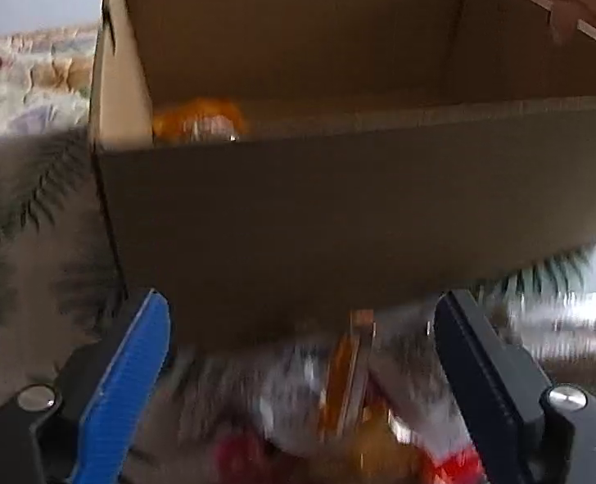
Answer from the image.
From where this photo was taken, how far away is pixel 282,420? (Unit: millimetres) 183 mm
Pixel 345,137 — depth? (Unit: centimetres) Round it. 16 cm
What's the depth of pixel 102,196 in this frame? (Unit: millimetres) 153 mm
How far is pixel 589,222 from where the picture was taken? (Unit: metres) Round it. 0.28 m
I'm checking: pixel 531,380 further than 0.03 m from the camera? Yes
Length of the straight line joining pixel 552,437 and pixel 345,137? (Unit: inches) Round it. 5 in
